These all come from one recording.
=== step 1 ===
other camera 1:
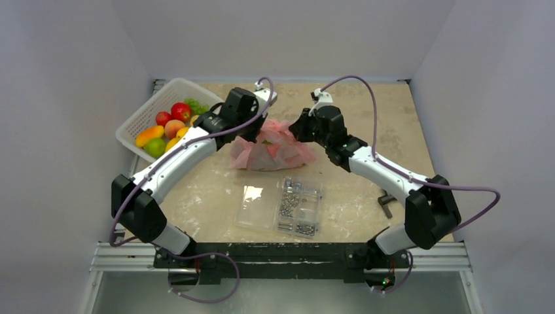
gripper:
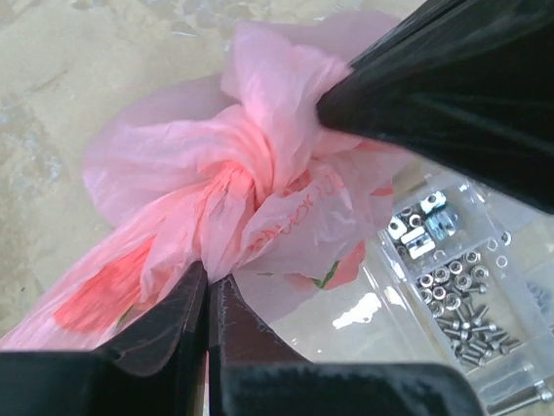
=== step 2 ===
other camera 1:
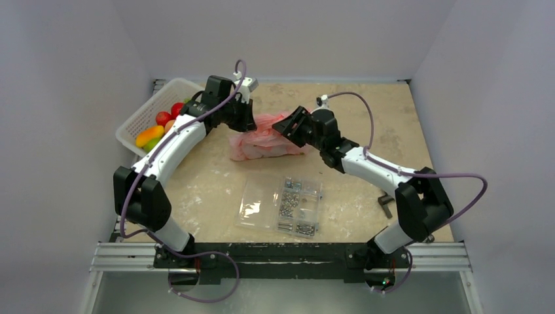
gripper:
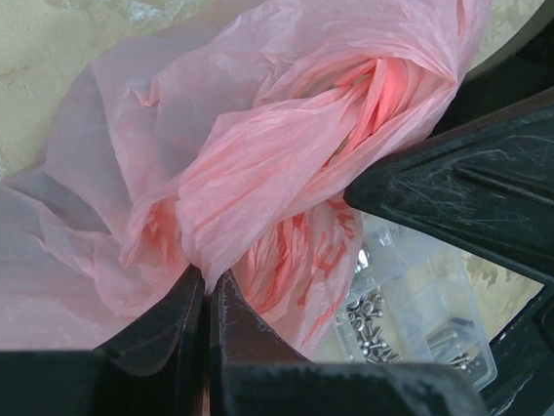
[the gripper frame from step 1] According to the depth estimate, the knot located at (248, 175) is 0.139m from the camera.
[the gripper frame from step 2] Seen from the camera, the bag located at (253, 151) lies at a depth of 0.130m.
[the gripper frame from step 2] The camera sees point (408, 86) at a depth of 0.144m.
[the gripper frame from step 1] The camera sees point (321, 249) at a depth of 0.148m.
